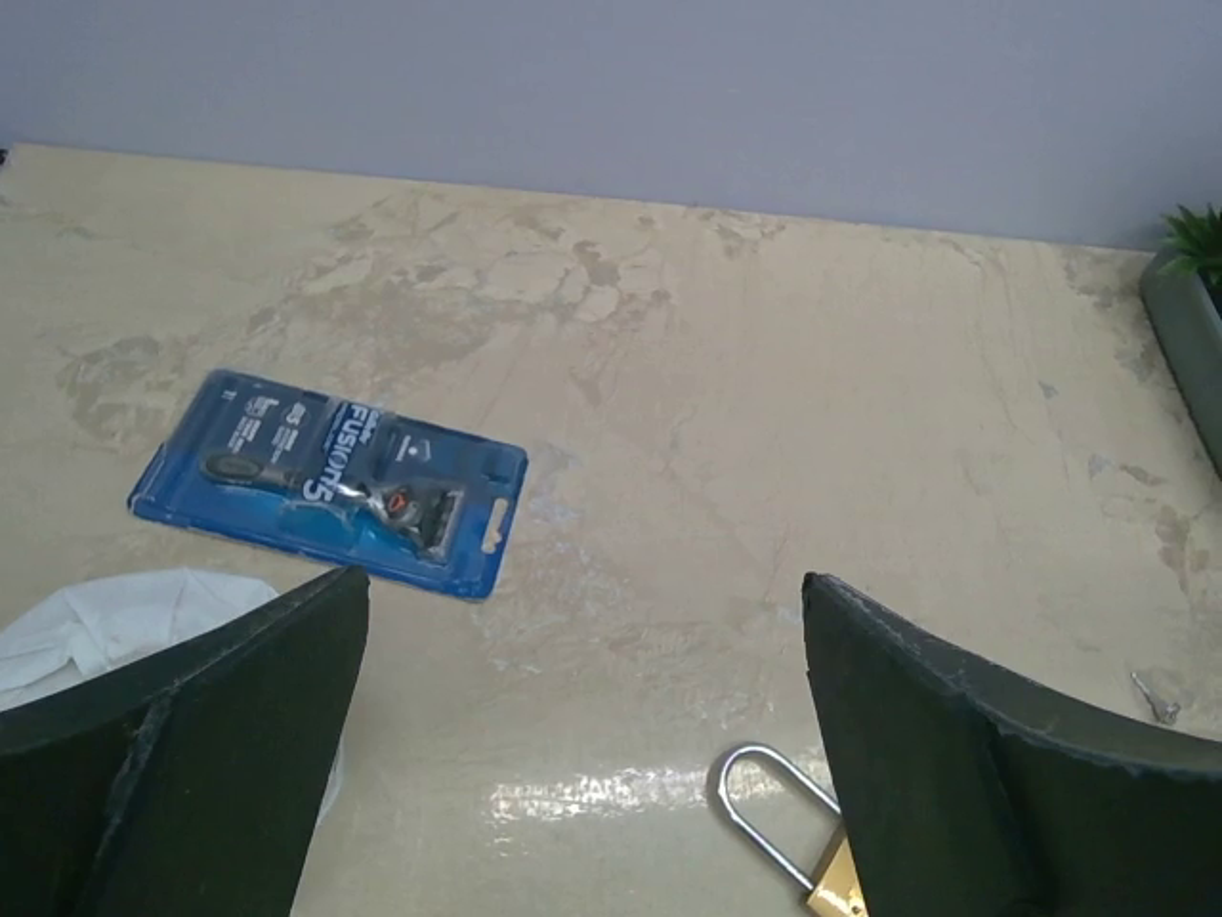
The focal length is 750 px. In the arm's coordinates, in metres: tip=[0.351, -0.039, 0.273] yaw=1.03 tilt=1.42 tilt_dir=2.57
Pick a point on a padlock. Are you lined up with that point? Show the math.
Padlock: at (833, 889)
Where the gripper would land if lowered vertically: (498, 800)
Offset right in the picture ~ 0.164 m
Offset up in the picture ~ -0.039 m
Picture right, in the arm's axes = (cos(yaw), sin(yaw)) = (cos(1.03), sin(1.03)) = (0.515, 0.857)
Picture up, in the arm's axes = (-sin(yaw), cos(yaw)) = (-0.857, 0.515)
Move = offset right * picture right + offset up * picture up = 0.164 * (0.515, 0.857) + (-0.039) * (-0.857, 0.515) = (0.118, 0.120) m
New position = tip + move = (0.351, -0.039) + (0.118, 0.120) = (0.469, 0.081) m
Distance to move = sqrt(0.118**2 + 0.120**2) = 0.168 m
Lined up (within 0.02 m)? 0.168 >= 0.02, so no
